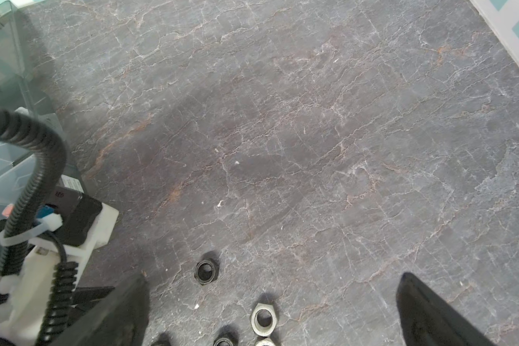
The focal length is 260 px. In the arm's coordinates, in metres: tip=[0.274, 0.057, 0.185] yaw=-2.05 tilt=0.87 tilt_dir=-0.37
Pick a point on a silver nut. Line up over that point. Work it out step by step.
Silver nut: at (262, 315)
Spot straight below the gripper: (293, 273)
Offset right in the image ≈ -0.030 m
Offset up in the image ≈ -0.035 m
Image right, in the arm's axes = (cos(yaw), sin(yaw)) = (cos(-2.05), sin(-2.05)) = (-0.461, -0.887)
Image up, in the arm's axes = (-sin(yaw), cos(yaw)) = (0.887, -0.461)
Move = offset right × image right + offset up × image up = -0.030 × (-0.461, -0.887) + (-0.035) × (0.887, -0.461) = (-0.017, 0.043) m
New position = tip + move = (0.274, 0.057) + (-0.017, 0.043) = (0.257, 0.100) m
Length of the move = √((-0.017)² + 0.043²) = 0.046 m
Lined up before the move (within 0.02 m)? 0.046 ≥ 0.02, so no
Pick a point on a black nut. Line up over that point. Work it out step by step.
Black nut: at (206, 269)
Spot straight below the gripper: (293, 273)
Offset right in the image ≈ -0.087 m
Offset up in the image ≈ 0.003 m
Image right, in the arm's axes = (cos(yaw), sin(yaw)) = (cos(-2.05), sin(-2.05)) = (-0.461, -0.887)
Image up, in the arm's axes = (-sin(yaw), cos(yaw)) = (0.887, -0.461)
Move = offset right × image right + offset up × image up = -0.087 × (-0.461, -0.887) + 0.003 × (0.887, -0.461) = (0.043, 0.076) m
New position = tip + move = (0.274, 0.057) + (0.043, 0.076) = (0.317, 0.133) m
Length of the move = √(0.043² + 0.076²) = 0.087 m
Lined up before the move (within 0.02 m)? 0.087 ≥ 0.02, so no
